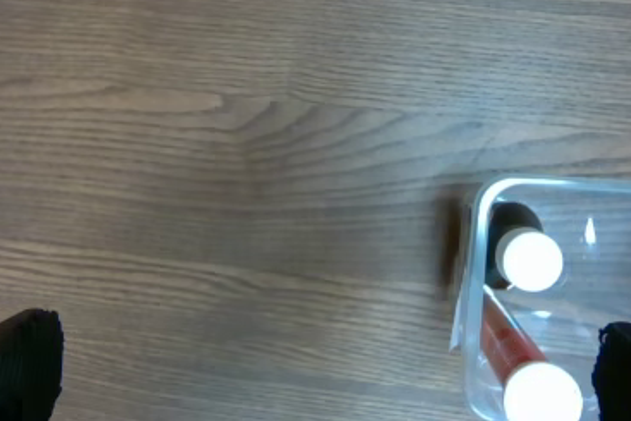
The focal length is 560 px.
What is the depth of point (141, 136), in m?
0.41
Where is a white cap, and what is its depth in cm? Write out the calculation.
Pixel: (544, 401)
Endpoints: (504, 401), (581, 401)
Size in pixels = 581 − 504 = 77 px
Physical size ≈ 3.4 cm
Distance from the camera = focal length × physical size ÷ size in pixels = 560 × 3.4 ÷ 77 = 24.7 cm
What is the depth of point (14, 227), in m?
0.41
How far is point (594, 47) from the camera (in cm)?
39.4
